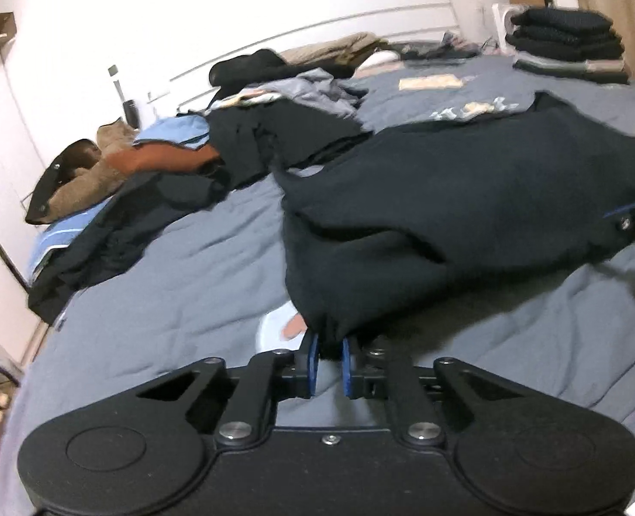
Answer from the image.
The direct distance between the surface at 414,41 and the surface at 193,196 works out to 174cm.
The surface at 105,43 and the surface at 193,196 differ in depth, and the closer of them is the surface at 193,196.
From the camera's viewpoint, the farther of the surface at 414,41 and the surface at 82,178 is the surface at 414,41.
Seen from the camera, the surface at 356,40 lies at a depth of 134cm.
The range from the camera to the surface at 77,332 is 33cm.
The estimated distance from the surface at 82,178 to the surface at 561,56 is 137cm.
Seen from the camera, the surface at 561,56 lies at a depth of 58cm.
